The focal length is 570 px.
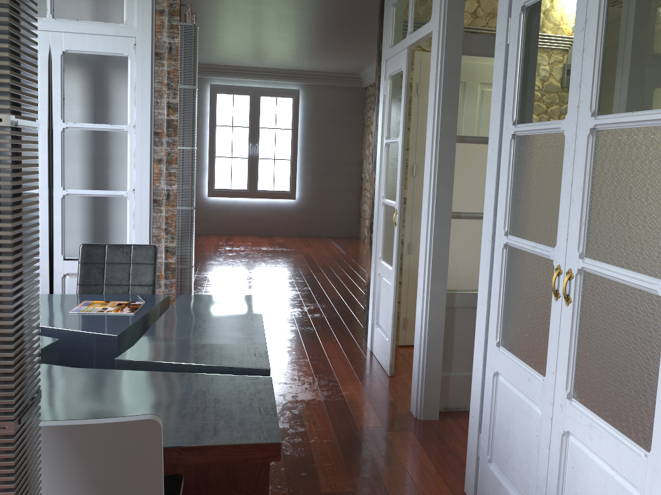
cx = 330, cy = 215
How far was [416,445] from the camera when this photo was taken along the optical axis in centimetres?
296

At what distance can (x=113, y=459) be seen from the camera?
1165 mm

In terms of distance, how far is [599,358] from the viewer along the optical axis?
1676 millimetres

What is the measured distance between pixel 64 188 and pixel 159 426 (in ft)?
10.9

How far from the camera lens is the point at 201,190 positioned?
10.3 m

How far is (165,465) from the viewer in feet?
5.10

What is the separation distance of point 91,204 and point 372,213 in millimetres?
2086

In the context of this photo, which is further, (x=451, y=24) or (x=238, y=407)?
(x=451, y=24)

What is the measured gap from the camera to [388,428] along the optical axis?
3128 mm

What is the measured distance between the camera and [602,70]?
1.70 meters

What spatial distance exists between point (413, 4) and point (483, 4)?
1.04 m

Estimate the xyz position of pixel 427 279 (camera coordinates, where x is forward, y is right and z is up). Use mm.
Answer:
(3165, 538, -354)

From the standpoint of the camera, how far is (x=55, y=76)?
143 inches

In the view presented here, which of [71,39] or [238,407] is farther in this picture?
[71,39]

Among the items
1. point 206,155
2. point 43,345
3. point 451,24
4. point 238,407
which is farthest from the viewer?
point 206,155

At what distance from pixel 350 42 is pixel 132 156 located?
4.57m

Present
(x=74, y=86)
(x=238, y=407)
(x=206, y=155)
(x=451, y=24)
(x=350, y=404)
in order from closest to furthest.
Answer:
1. (x=238, y=407)
2. (x=451, y=24)
3. (x=350, y=404)
4. (x=74, y=86)
5. (x=206, y=155)

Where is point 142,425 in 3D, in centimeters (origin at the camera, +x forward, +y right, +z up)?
(115, -38, -42)

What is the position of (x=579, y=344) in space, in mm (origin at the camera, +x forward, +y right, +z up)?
(1778, 774, -402)

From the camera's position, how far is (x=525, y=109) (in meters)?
2.15

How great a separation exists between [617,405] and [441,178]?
169 cm

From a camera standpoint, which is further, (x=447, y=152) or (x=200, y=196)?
(x=200, y=196)

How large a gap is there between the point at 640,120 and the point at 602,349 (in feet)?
2.16
